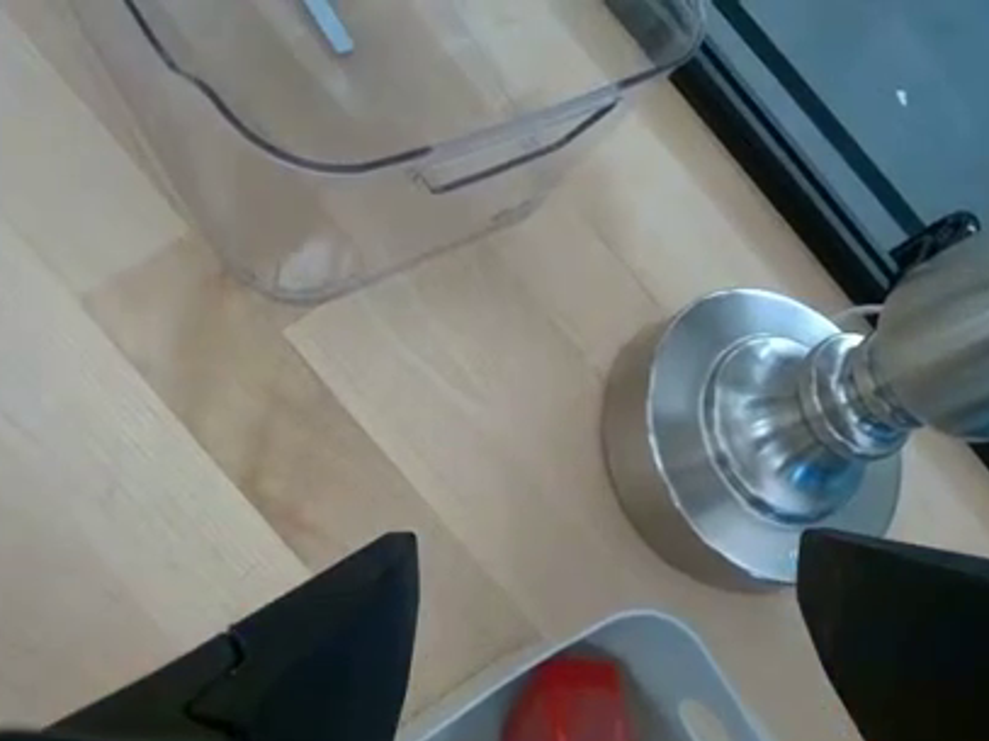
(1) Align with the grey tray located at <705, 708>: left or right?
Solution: Right
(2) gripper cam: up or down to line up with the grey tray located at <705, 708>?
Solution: Down
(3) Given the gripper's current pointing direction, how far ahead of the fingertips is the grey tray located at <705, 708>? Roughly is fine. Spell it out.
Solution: One hundred three millimetres
